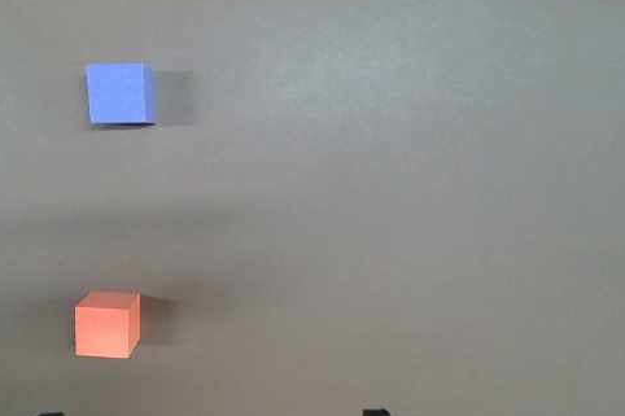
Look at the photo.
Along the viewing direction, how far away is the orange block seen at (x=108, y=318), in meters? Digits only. 0.580
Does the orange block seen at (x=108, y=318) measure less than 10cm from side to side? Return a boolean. True
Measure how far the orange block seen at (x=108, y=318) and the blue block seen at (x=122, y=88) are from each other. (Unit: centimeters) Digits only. 25.7
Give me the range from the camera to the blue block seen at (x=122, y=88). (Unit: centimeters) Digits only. 52.0
